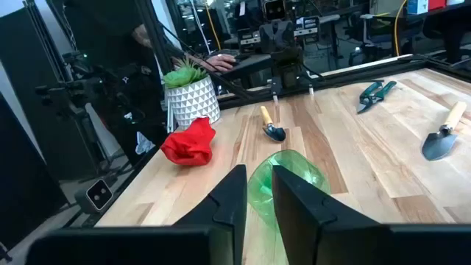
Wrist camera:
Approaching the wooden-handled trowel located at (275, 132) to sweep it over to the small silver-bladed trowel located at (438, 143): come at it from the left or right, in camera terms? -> Left.
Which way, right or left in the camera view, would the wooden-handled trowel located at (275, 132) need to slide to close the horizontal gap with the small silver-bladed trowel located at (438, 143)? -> Right.
